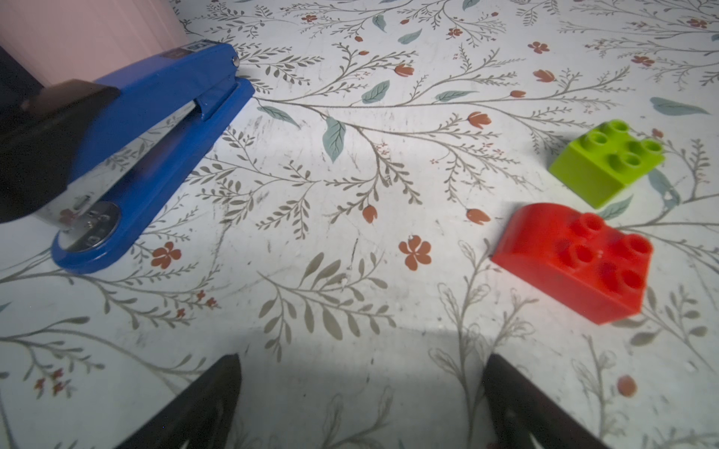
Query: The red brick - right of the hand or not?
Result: yep
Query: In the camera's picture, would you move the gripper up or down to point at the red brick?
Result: up
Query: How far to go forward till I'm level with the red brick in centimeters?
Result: 1.8
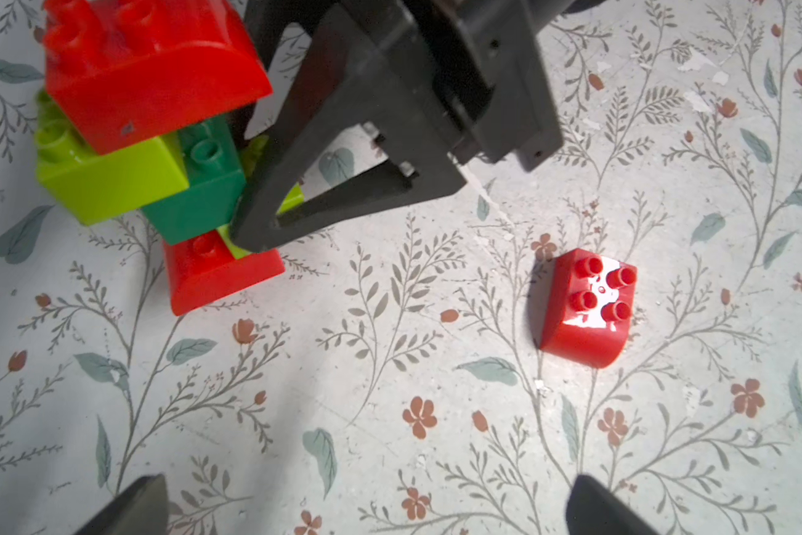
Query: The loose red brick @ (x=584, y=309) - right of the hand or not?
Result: yep
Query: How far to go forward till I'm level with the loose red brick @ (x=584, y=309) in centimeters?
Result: 10.0
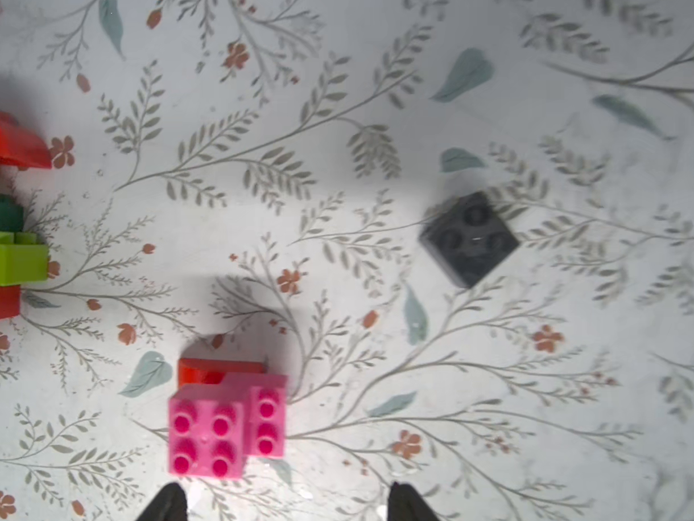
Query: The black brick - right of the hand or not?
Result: yep
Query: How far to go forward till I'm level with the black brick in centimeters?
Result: 11.3
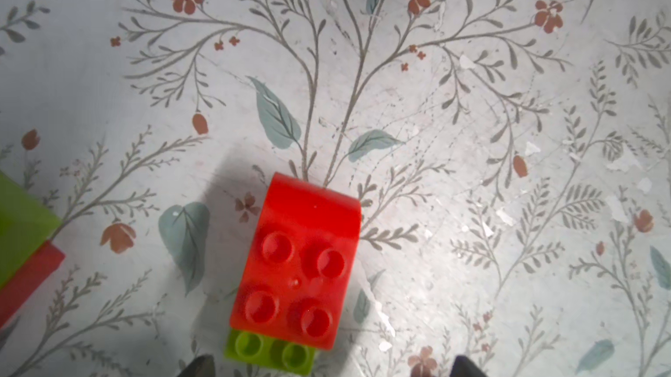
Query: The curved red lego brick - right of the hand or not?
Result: nope
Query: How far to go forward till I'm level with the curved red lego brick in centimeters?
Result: 1.1
